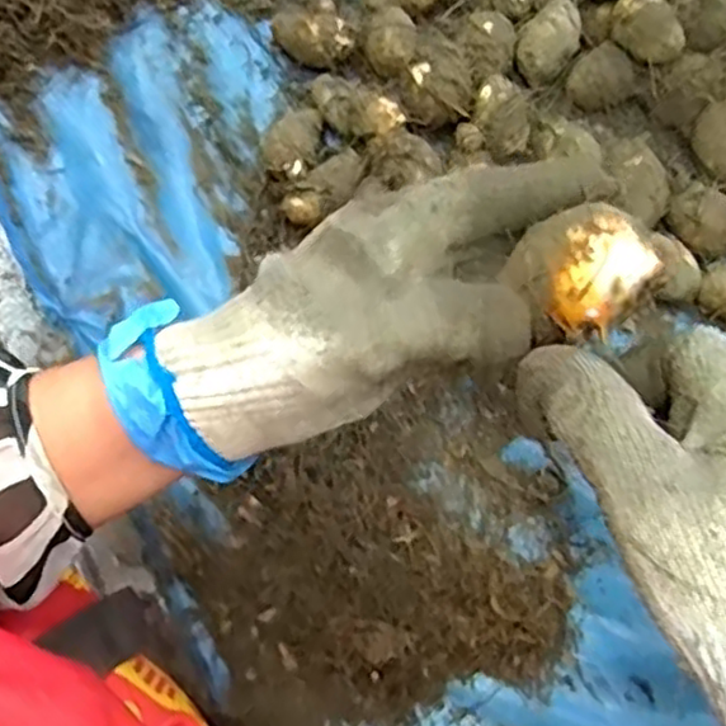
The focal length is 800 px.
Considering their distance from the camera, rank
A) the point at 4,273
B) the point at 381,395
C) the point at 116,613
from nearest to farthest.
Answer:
the point at 381,395 < the point at 116,613 < the point at 4,273

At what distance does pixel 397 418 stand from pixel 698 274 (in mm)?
194

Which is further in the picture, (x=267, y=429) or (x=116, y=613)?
(x=116, y=613)

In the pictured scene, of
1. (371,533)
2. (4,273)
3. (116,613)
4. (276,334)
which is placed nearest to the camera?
(276,334)

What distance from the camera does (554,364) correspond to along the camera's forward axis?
0.821 feet

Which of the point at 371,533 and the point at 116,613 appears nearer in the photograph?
the point at 116,613

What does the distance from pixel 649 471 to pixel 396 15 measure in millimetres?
368

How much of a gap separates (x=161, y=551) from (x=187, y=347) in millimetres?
213

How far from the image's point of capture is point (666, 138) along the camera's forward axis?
1.633 feet

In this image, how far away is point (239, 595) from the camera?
1.492 ft

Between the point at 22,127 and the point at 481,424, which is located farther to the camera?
the point at 22,127

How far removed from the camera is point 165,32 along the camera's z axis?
540mm

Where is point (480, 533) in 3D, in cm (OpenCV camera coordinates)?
(6.8, 9.9, 46.4)

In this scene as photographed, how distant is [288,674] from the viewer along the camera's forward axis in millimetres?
447

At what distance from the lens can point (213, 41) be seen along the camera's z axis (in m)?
0.541

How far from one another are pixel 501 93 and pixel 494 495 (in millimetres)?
243

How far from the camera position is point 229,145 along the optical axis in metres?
0.525

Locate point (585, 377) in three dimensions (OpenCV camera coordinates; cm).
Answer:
(6.9, 0.5, 24.8)

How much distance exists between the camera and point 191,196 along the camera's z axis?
515mm

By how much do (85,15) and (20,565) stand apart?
15.21 inches

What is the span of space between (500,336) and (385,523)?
0.646 feet

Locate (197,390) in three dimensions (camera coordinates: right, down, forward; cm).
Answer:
(-5.9, 1.0, 28.8)

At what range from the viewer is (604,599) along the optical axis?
0.454 metres
